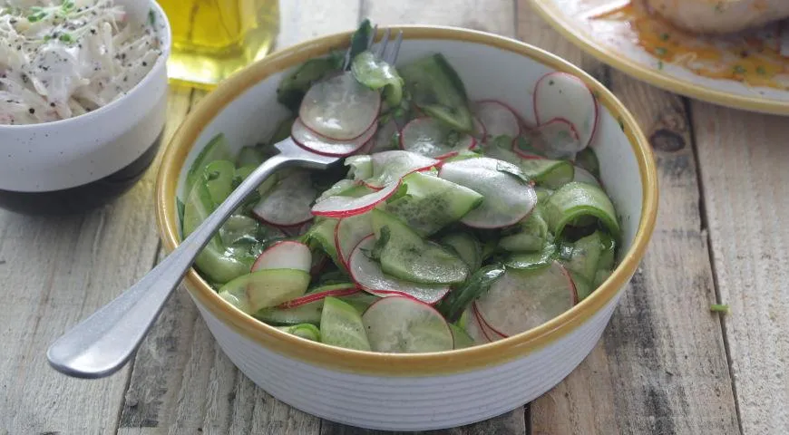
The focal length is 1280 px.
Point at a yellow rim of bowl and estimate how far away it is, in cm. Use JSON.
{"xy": [392, 359], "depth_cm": 41.6}
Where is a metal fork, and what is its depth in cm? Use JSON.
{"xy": [158, 285], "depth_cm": 43.3}
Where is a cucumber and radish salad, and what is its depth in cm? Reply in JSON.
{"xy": [411, 210], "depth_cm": 47.5}
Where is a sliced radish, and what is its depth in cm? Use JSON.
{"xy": [527, 299], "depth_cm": 46.4}
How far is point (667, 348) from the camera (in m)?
0.497
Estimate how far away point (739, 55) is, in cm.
61.2
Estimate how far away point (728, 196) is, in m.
0.565
